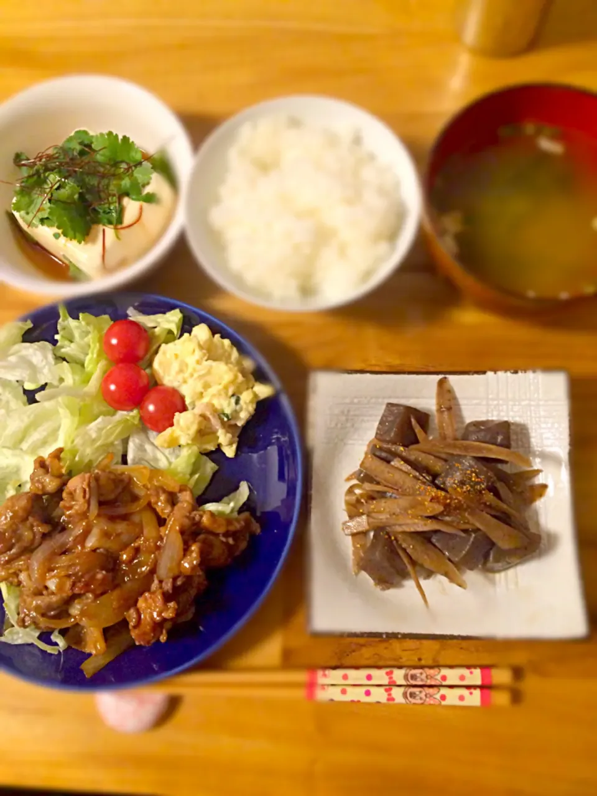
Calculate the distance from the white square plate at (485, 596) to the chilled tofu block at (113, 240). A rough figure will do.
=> The distance is about 275mm.
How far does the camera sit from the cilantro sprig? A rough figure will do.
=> Maybe 443mm.
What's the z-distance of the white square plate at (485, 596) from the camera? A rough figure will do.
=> Its depth is about 420mm.
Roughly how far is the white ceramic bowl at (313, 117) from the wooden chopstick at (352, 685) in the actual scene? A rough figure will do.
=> Roughly 308mm in a straight line.
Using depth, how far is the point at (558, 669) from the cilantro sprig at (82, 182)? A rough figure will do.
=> My estimate is 361mm.
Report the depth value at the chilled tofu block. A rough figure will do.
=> Approximately 444mm.
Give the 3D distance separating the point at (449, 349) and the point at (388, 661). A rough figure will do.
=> It comes to 173mm.
